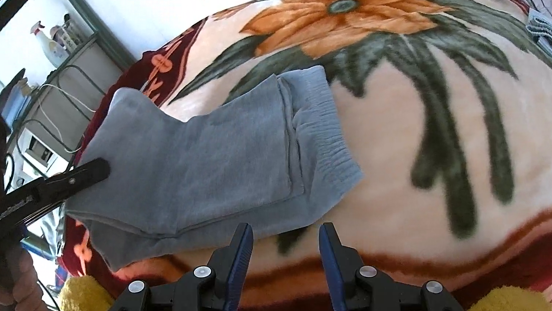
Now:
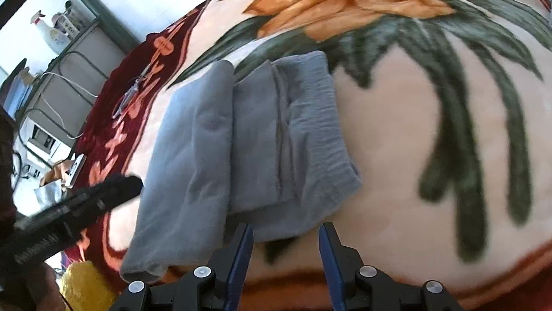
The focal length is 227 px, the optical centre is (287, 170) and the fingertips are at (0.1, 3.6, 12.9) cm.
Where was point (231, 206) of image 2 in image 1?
[245, 203]
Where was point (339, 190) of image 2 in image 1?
[344, 181]
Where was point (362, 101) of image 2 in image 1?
[357, 108]
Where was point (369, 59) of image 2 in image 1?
[362, 72]
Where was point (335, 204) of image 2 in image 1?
[341, 194]
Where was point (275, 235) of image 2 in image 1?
[288, 226]
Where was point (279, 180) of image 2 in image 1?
[289, 177]
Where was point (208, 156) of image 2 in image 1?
[220, 160]
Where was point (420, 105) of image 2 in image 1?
[408, 109]
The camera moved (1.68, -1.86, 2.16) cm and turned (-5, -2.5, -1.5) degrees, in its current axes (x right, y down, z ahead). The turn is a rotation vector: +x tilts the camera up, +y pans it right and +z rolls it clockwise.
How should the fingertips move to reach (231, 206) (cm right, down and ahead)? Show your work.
Same point in image 1: (245, 203)
Lens distortion: small
With the camera's turn undone = (245, 203) rotated by (5, 2.5, 1.5) degrees = (255, 182)
Shift in x = 255 − 231 = 24 px
Pixels from centre = 255 − 287 = -32 px
Depth = (focal length × move right − pixels from centre × move ahead) / shift = (227 × 1.68 − (-32) × 2.16) / 24 = (381.36 − (-69.12)) / 24 = 450.48 / 24 = 18.8 cm
Right of the camera ≈ -4.8 cm
Down from the camera ≈ 3.1 cm
From the fingertips = (right, down, depth) − fingertips = (-4.8, 3.1, 18.8) − (0.1, 3.6, 12.9) = (-4.9, -0.5, 5.9) cm
Between the fingers? no
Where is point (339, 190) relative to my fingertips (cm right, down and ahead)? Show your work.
Same point in image 1: (344, 181)
Lens distortion: small
With the camera's turn undone = (344, 181) rotated by (5, 2.5, 1.5) degrees = (355, 163)
Shift in y = 163 − 190 = -27 px
Pixels from centre = 163 − 170 = -7 px
Depth = (focal length × move down − pixels from centre × move ahead) / shift = (227 × (-1.86) − (-7) × 2.16) / (-27) = (-422.22 − (-15.12)) / (-27) = -407.1 / (-27) = 15.1 cm
Right of the camera = (x − centre x) × depth / focal length = (339 − 287) × 15.1 / 227 = 3.5 cm
Down from the camera = (y − centre y) × depth / focal length = (190 − 170) × 15.1 / 227 = 1.3 cm
From the fingertips = (right, down, depth) − fingertips = (3.5, 1.3, 15.1) − (0.1, 3.6, 12.9) = (3.4, -2.3, 2.2) cm
Between the fingers? no
